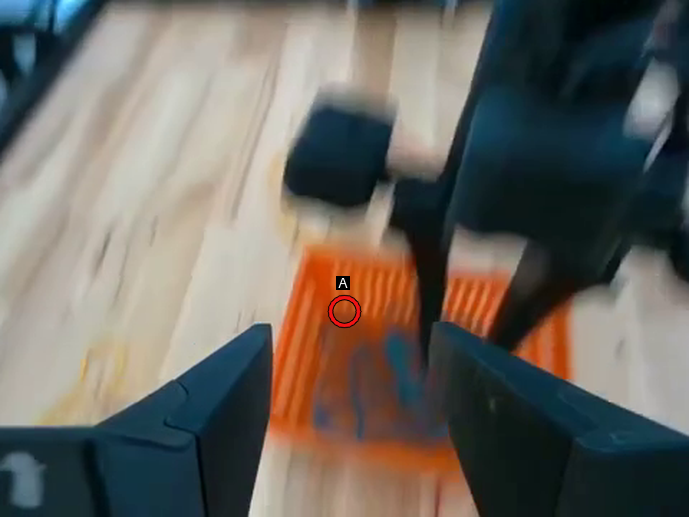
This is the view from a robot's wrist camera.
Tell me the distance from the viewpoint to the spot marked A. 0.321 m.
